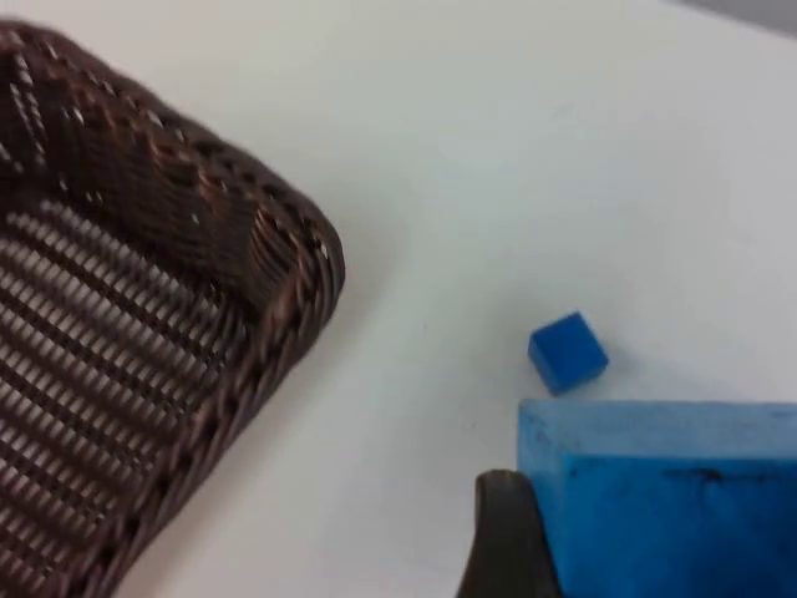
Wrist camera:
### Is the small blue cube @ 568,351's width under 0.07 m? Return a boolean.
true

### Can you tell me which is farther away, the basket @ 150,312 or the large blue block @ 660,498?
The basket is further.

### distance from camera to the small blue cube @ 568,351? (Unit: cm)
It's roughly 37.6 cm from the lens.

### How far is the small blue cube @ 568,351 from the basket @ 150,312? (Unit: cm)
~22.2 cm

